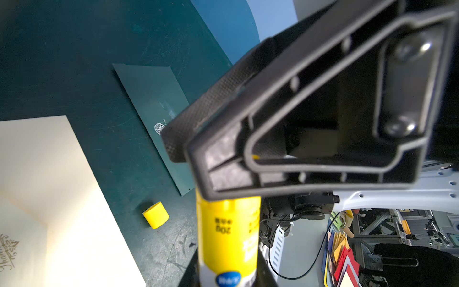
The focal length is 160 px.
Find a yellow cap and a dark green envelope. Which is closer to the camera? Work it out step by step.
Yellow cap: pixel (156, 216), depth ≈ 21.3 cm
Dark green envelope: pixel (152, 87), depth ≈ 27.8 cm
Depths: 21.3 < 27.8
Closer to the camera: yellow cap
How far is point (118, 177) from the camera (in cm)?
21.1
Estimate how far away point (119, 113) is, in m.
0.234
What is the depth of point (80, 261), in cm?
16.7
